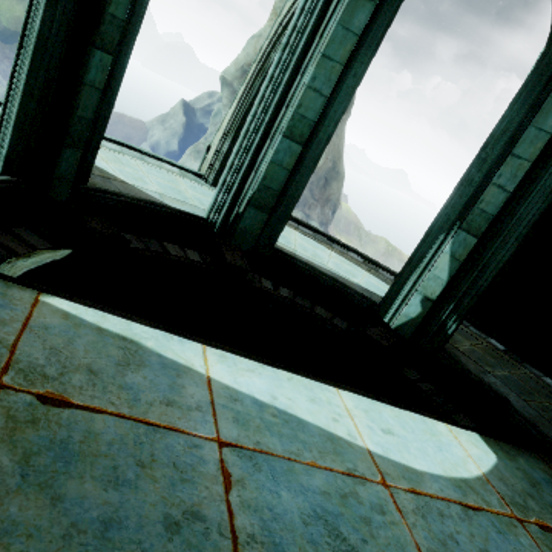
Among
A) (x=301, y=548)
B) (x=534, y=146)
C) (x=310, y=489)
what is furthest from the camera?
(x=534, y=146)

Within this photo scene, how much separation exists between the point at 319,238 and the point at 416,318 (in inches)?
175

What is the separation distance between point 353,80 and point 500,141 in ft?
7.93

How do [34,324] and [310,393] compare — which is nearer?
[34,324]

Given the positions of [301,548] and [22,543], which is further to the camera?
[301,548]

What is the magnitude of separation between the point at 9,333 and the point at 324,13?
6.50 metres

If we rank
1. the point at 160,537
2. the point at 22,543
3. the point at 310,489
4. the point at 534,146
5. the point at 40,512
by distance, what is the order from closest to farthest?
the point at 22,543 < the point at 40,512 < the point at 160,537 < the point at 310,489 < the point at 534,146

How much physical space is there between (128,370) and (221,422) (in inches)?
34.5

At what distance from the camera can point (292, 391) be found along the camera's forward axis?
491 cm

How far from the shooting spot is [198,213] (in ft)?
29.4

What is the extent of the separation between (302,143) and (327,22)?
1677mm

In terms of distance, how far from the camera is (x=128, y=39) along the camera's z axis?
20.8 feet

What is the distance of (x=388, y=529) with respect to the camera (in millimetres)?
3712

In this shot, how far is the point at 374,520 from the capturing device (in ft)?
12.2

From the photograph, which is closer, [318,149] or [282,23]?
[318,149]

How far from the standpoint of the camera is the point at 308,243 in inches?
443

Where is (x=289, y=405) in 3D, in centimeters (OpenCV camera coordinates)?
(12, 125, 464)

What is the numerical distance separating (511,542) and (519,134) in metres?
5.76

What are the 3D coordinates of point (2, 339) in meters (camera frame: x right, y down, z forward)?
(-2.04, 0.47, 3.47)

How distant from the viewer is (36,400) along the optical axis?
3.09 meters

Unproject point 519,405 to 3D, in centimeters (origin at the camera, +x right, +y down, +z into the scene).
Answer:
(380, 207, 793)

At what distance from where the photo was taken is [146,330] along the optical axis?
459cm

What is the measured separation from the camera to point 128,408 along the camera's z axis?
3.47 m
